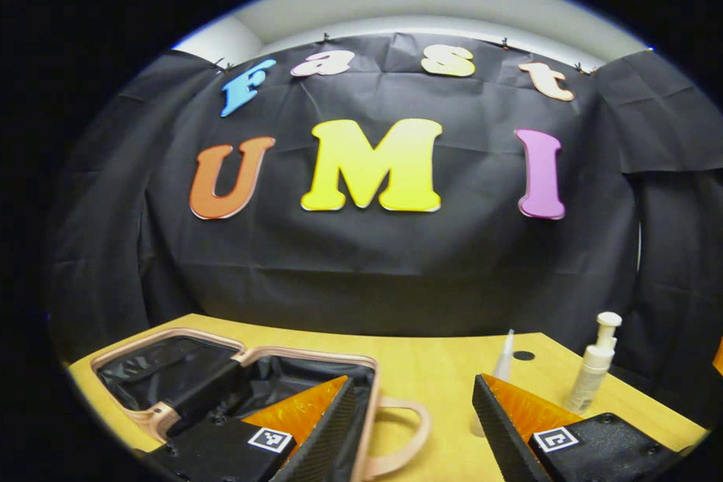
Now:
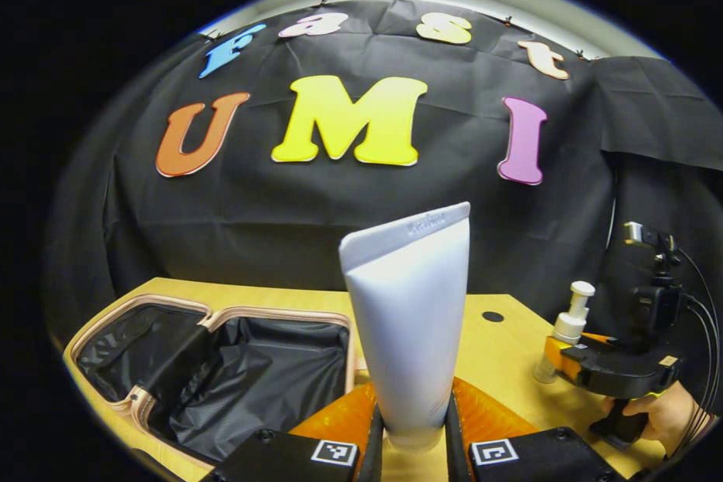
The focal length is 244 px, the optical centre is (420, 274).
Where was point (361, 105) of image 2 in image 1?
[381, 151]
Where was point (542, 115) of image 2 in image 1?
[556, 144]
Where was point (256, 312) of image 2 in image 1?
[288, 352]
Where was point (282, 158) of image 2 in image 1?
[312, 207]
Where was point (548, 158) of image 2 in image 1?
[568, 188]
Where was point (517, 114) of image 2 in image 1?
[531, 147]
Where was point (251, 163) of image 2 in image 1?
[283, 211]
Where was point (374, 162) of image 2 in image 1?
[399, 209]
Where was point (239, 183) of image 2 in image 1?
[273, 230]
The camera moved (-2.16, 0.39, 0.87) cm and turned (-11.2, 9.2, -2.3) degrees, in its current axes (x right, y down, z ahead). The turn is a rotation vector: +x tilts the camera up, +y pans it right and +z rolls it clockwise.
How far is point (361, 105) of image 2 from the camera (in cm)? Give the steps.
Same point in image 1: (381, 151)
Lens distortion: too large to triangulate
Depth by eye ≈ 42.6 cm
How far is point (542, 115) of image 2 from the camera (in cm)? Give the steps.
Same point in image 1: (556, 144)
Lens distortion: too large to triangulate
Depth by eye ≈ 51.2 cm
